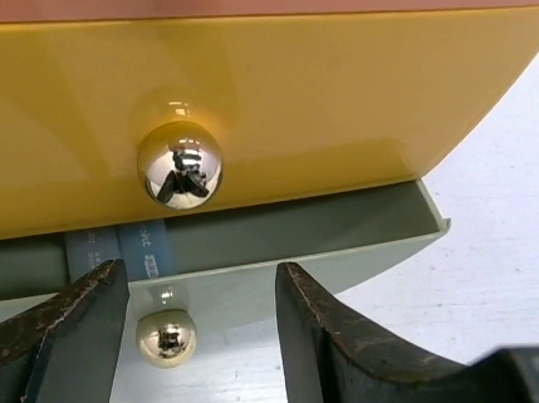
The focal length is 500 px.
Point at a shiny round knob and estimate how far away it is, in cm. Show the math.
Location: (180, 155)
Opposite edges: (167, 124), (195, 207)
Apparent span = √((195 − 167)² + (207 − 124)²) = 88 px
Actual span ≈ 2.2 cm
Distance from the camera = focal length × actual span ÷ apparent span = 500 × 2.2 ÷ 88 = 12.5 cm
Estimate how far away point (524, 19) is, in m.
0.123
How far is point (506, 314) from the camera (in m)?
0.282
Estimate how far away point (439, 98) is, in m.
0.143
